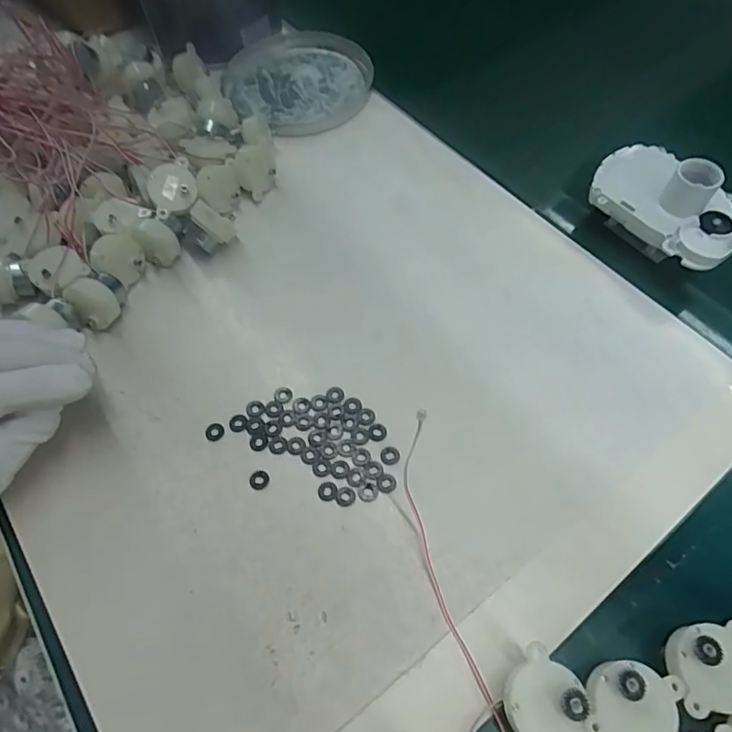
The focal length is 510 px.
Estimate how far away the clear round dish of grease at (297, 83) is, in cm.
45.1
